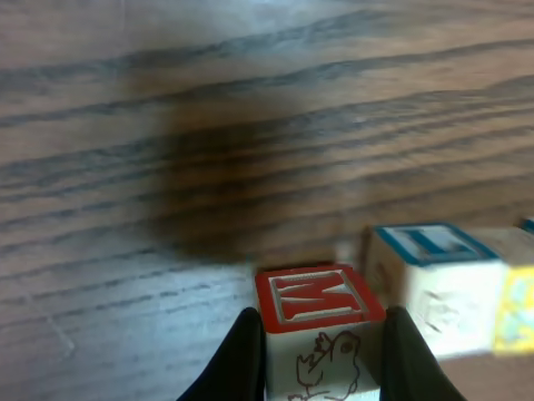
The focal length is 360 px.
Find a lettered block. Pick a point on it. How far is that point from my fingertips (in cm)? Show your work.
Where the fingertips would meet: pixel (314, 329), depth: about 9.5 cm
Lettered block: pixel (434, 272), depth: about 9.5 cm
Ahead = object depth - fingertip depth = 9.5 - 9.5 = 0.0 cm
Right of the fingertips: about 3.1 cm
Down from the fingertips: about -1.5 cm
Straight-line distance = sqrt(ahead^2 + right^2 + down^2) = sqrt(0.0^2 + 3.1^2 + (-1.5)^2) = 3.4 cm
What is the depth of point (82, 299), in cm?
10.5
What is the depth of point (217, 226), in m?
0.108
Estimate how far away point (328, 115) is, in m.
0.106
